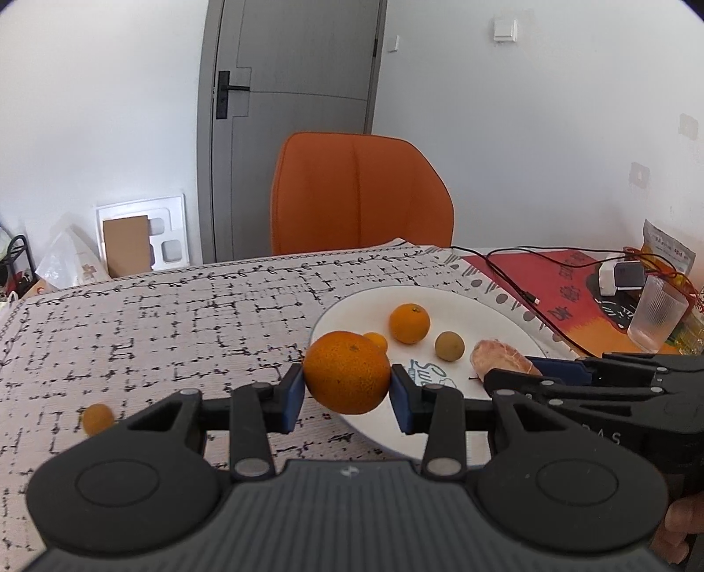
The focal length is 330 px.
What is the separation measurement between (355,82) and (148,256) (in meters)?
1.347

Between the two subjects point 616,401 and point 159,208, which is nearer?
point 616,401

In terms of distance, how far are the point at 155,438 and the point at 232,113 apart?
5.127ft

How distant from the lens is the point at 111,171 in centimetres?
114.3

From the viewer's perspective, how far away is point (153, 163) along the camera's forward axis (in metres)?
1.230

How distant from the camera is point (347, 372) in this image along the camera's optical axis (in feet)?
0.430

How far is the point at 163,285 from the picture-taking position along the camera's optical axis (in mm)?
349

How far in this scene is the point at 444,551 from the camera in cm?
3.7

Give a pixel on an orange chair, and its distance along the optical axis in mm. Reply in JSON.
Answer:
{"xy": [361, 193], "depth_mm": 754}

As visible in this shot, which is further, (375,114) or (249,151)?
(375,114)

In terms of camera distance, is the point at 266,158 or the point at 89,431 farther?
the point at 266,158

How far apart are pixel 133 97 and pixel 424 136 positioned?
131.8 cm

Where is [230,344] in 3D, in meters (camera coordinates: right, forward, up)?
(-0.107, 0.278, -0.046)

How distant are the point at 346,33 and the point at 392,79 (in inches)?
13.70

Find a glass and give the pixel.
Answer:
(655, 314)

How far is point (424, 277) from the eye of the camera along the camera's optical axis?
1.383 feet

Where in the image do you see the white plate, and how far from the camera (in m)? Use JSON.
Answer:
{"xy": [474, 308], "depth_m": 0.314}

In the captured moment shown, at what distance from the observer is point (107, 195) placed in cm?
118.3

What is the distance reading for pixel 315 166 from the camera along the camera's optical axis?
0.649 metres

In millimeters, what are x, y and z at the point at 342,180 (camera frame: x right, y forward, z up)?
(-17, 707, 255)
